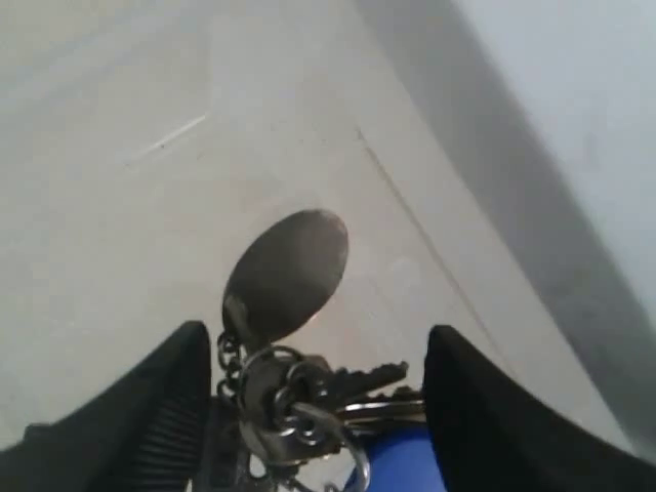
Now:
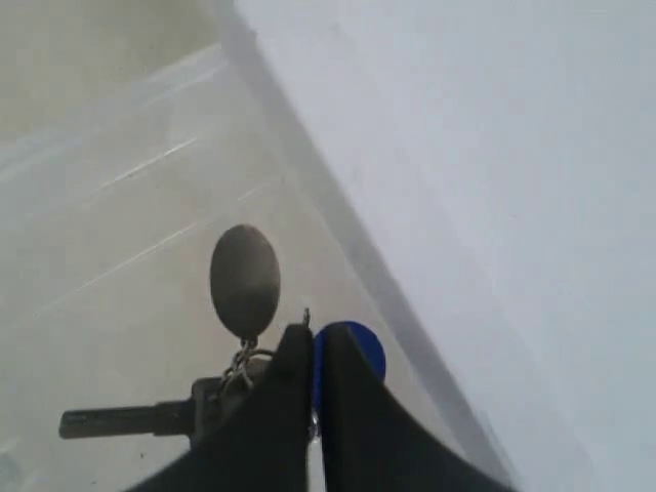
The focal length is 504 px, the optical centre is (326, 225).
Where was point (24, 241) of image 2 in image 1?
[48, 228]
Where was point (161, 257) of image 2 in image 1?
[203, 239]
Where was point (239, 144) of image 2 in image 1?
[282, 100]
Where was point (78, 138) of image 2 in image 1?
[99, 106]
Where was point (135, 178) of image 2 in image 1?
[167, 149]
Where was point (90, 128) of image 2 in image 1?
[111, 93]
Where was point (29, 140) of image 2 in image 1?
[43, 111]
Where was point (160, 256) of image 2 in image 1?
[201, 238]
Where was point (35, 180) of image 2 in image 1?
[55, 158]
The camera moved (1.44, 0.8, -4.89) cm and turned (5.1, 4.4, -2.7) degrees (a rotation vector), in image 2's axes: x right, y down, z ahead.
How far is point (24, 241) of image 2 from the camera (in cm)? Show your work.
In image 1: (48, 228)
Lens distortion: small
Without the rotation = (48, 228) rotated by (-5.1, -4.4, 2.7) degrees = (-7, 259)
Shift in x = -7 − 24 = -31 px
Pixels from centre = -7 − 326 = -333 px
Depth = (focal length × move right − pixels from centre × move ahead) ÷ shift = (504 × 1.44 − (-333) × (-4.89)) ÷ (-31) = (725.76 − 1628.37) ÷ (-31) = -902.61 ÷ (-31) = 29.1 cm
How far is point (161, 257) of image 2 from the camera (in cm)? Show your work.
In image 1: (203, 239)
Lens distortion: small
Without the rotation = (203, 239) rotated by (-5.1, -4.4, 2.7) degrees = (159, 278)
Shift in y = 278 − 257 = 21 px
Pixels from centre = 278 − 225 = 53 px
Depth = (focal length × move down − pixels from centre × move ahead) ÷ shift = (504 × 0.8 − 53 × (-4.89)) ÷ 21 = (403.2 − (-259.17)) ÷ 21 = 662.37 ÷ 21 = 31.5 cm
